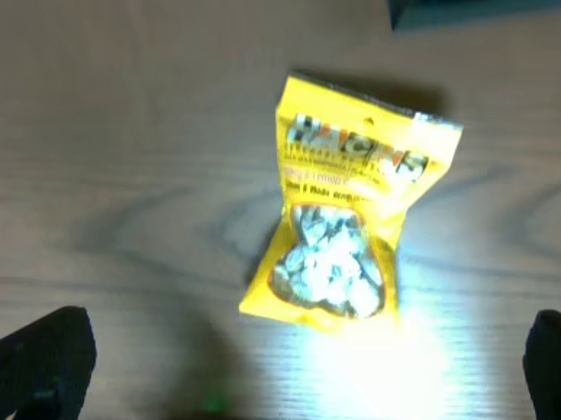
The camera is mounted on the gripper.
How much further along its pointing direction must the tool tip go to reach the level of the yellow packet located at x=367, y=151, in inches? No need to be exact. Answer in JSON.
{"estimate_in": 7}
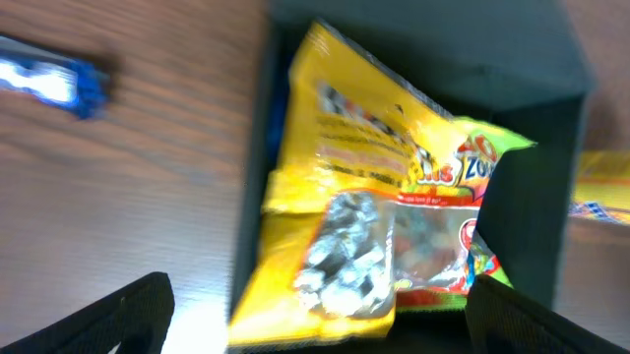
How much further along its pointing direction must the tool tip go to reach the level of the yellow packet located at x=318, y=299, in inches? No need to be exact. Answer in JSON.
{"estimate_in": 2}
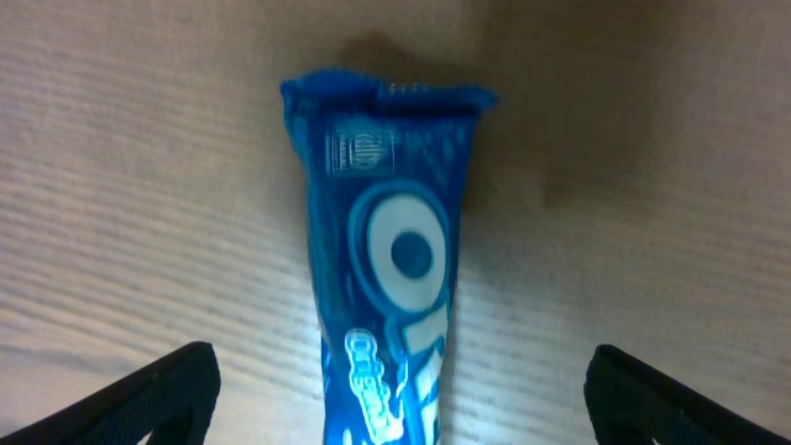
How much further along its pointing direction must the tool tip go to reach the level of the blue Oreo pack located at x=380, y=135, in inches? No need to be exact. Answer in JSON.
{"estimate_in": 1}
